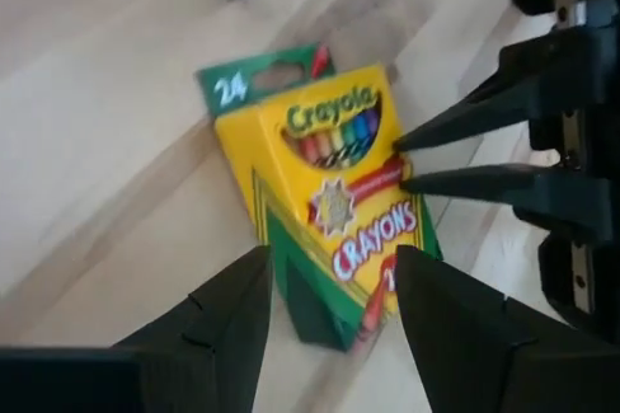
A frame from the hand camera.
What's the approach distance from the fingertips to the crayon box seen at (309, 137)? around 5.0 cm
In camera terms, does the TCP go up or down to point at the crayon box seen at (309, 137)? up
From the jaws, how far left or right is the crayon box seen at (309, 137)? left by 0.7 cm
